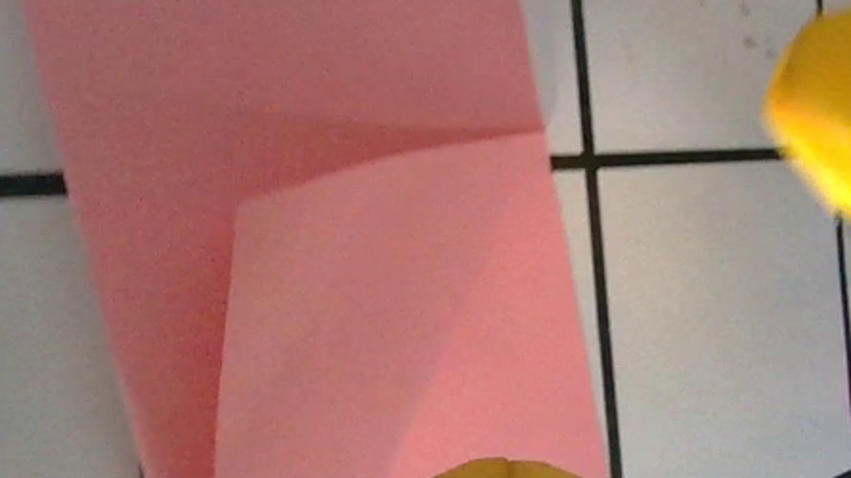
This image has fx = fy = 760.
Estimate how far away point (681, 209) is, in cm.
19.5
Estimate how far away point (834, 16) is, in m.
0.123
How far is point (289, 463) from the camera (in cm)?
13.6
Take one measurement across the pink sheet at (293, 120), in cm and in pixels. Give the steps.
Physical size: about 9.4 cm
Opposite edges: (67, 179), (526, 60)
Apparent size = sqrt((526 - 67)^2 + (179 - 60)^2) = 474 px
